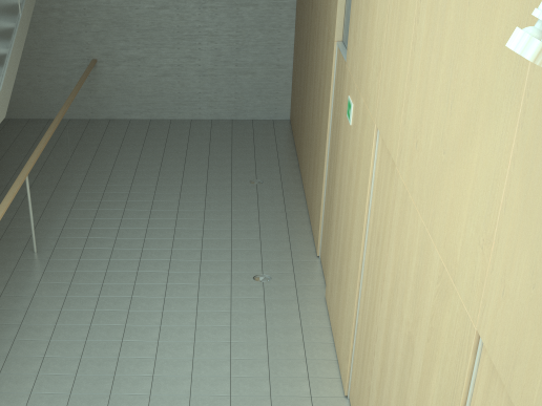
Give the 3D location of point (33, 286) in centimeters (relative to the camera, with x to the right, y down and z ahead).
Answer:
(-236, 76, 909)

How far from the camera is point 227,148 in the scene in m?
14.0

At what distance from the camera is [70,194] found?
11.9m

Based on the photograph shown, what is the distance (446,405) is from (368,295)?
2642mm

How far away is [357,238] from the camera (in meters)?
7.02

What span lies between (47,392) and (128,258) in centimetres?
296

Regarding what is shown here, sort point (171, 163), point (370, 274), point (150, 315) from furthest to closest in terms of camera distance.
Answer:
point (171, 163) > point (150, 315) > point (370, 274)

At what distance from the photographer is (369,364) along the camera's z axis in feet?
20.5

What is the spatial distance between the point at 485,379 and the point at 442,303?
2.36 ft

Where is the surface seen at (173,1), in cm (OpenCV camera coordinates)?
(-148, -280, 1508)

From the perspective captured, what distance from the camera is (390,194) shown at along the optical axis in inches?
234

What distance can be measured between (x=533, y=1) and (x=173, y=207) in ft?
27.6

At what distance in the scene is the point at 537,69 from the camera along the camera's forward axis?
126 inches

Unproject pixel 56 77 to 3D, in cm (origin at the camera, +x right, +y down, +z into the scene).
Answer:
(-336, -187, 1530)

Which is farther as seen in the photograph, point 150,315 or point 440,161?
point 150,315

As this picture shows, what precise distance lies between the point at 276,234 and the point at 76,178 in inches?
129

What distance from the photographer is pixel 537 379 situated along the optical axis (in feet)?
9.26

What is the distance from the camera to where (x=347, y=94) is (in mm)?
8195

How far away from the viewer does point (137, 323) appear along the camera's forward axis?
8.35 metres

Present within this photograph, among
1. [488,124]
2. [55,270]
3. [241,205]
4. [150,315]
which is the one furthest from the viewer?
[241,205]

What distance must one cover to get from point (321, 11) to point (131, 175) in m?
3.33

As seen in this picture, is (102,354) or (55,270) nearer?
(102,354)
